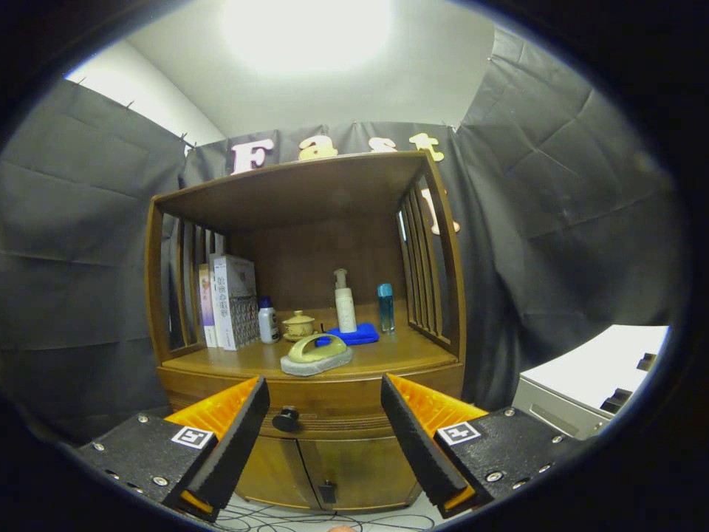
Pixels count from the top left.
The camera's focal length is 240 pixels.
**Let me know the depth of the brush at 316,355. Measure in centimetres. Leave out the unit.**
35.7

**Let me know the depth of the cabinet at 314,403. Measure in centimetres. Leave out the unit.**
30.0

**Let me know the depth of the surface at 250,267. Measure in centimetres. Leave out the unit.**
63.3

**Let me know the depth of the surface at 360,103. Measure in centimetres. Leave out the unit.**
184.2

**Let me know the depth of the surface at 476,290. Measure in centimetres. Leave out the unit.**
123.7

